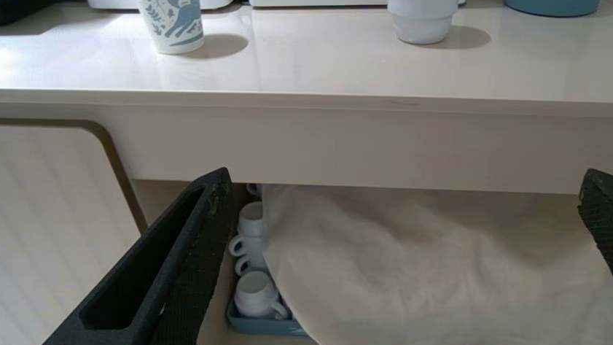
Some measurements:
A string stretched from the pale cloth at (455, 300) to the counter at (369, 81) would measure 40.1 centimetres.
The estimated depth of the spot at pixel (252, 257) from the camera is 81.8 centimetres.
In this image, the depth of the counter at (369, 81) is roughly 44.3 centimetres.
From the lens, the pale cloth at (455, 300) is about 68.2 centimetres away.
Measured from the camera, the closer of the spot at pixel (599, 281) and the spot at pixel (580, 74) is the spot at pixel (580, 74).
